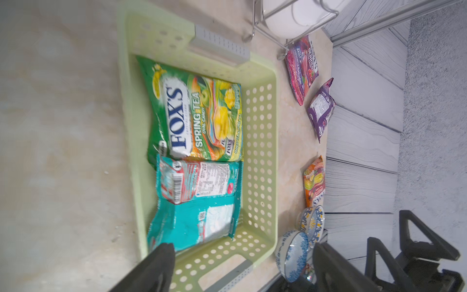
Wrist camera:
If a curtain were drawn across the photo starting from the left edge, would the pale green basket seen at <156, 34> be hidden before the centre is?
yes
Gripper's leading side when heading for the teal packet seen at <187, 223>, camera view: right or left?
left
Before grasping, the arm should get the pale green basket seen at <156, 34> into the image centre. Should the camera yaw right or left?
left
